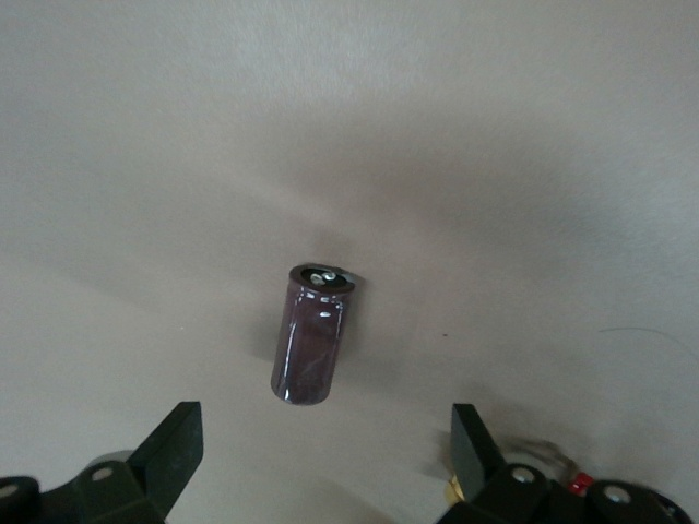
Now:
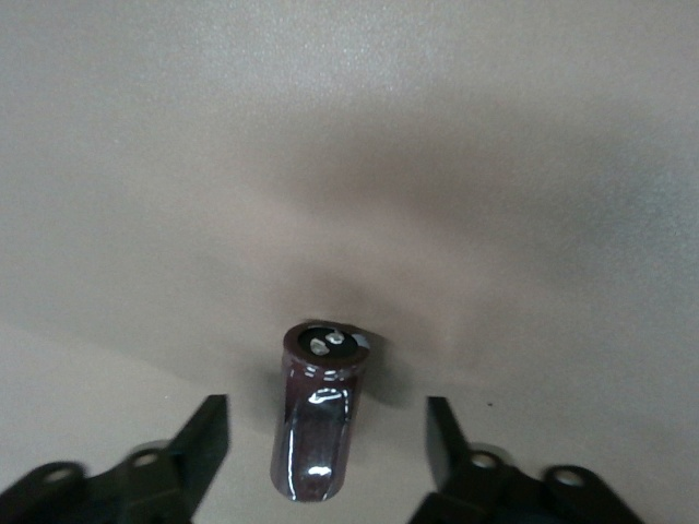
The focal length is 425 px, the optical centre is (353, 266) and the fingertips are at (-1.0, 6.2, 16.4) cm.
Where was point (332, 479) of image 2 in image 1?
[322, 386]
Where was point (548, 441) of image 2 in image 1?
[487, 364]
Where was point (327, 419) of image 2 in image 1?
[322, 335]
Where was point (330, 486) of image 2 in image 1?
[320, 392]
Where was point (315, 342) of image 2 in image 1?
[314, 276]
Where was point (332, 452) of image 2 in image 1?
[324, 363]
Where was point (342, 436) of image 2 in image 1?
[333, 350]
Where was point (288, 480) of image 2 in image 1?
[287, 386]
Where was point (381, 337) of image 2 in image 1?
[364, 279]
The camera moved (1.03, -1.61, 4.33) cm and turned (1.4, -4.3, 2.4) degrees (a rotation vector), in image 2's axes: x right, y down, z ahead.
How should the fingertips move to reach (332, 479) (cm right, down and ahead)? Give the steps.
Same point in image 1: (322, 386)
Lens distortion: small
With the camera's turn undone = (322, 386) rotated by (-1.4, 4.3, -2.4) degrees = (359, 398)
Parallax in y = 398 - 479 = -81 px
Pixels from centre = 398 - 266 = 132 px
Depth = (focal length * move down - pixels from centre * move ahead) / parallax = (425 * (-1.61) - 132 * 4.33) / (-81) = (-684.25 - 571.56) / (-81) = -1255.81 / (-81) = 15.5 cm
Right of the camera = (x - centre x) * depth / focal length = (332 - 353) * 15.5 / 425 = -0.8 cm
Down from the camera = (y - centre y) * depth / focal length = (479 - 266) * 15.5 / 425 = 7.8 cm
Offset = (right, down, depth) - fingertips = (-0.8, 7.8, 15.5) - (-1.0, 6.2, 16.4) = (0.2, 1.6, -0.9) cm
Would the fingertips close on that exact spot? maybe
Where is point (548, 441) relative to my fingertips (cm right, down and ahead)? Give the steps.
Same point in image 1: (487, 364)
Lens distortion: small
With the camera's turn undone = (487, 364) rotated by (-1.4, 4.3, -2.4) degrees = (528, 371)
Parallax in y = 371 - 441 = -70 px
Pixels from centre = 371 - 266 = 105 px
Depth = (focal length * move down - pixels from centre * move ahead) / parallax = (425 * (-1.61) - 105 * 4.33) / (-70) = (-684.25 - 454.65) / (-70) = -1138.9 / (-70) = 16.3 cm
Right of the camera = (x - centre x) * depth / focal length = (548 - 353) * 16.3 / 425 = 7.5 cm
Down from the camera = (y - centre y) * depth / focal length = (441 - 266) * 16.3 / 425 = 6.7 cm
Offset = (right, down, depth) - fingertips = (7.5, 6.7, 16.3) - (-1.0, 6.2, 16.4) = (8.5, 0.5, -0.1) cm
Would the fingertips close on that exact spot? no
